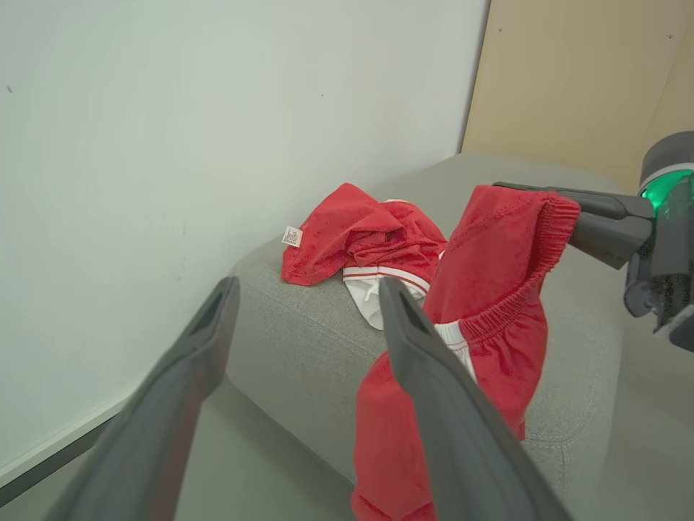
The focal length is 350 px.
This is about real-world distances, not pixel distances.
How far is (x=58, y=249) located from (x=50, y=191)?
0.083 meters

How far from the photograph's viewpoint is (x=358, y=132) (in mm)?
938

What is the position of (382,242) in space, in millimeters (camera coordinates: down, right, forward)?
(-24, 47, 474)

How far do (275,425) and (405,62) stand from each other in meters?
0.980

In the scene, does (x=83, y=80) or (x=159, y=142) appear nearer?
(x=83, y=80)

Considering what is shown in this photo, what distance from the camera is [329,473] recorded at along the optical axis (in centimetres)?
59.3

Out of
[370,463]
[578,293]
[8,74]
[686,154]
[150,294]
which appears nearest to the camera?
[686,154]

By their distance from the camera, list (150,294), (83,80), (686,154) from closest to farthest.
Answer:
1. (686,154)
2. (83,80)
3. (150,294)

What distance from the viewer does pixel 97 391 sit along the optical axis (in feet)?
1.841

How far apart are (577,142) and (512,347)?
1.219 m

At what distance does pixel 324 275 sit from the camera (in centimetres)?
49.4

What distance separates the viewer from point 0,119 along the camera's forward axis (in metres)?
0.361

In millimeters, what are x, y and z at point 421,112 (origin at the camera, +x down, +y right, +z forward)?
(-474, 237, 1172)

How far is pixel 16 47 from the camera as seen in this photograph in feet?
1.159

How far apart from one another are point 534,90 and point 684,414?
0.979 m

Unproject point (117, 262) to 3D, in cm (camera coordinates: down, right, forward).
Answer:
(0.2, -37.0, 52.8)

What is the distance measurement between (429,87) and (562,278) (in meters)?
0.862

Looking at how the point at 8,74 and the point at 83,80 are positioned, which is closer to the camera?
the point at 8,74

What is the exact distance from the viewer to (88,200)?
467 mm

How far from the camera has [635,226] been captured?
0.221 metres

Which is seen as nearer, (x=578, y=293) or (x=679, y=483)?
(x=578, y=293)

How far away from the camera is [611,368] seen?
17.34 inches

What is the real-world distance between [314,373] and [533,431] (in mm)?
250
